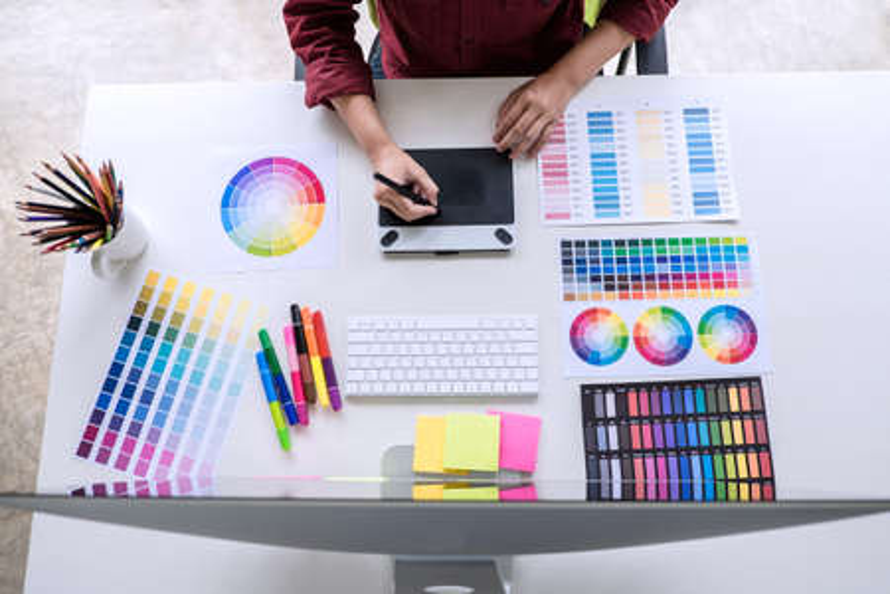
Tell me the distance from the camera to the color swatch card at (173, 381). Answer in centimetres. Approximately 122 cm.
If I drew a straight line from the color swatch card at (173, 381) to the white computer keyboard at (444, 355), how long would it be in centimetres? Approximately 39 cm.
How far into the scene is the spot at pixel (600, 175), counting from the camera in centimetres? Approximately 129 cm.
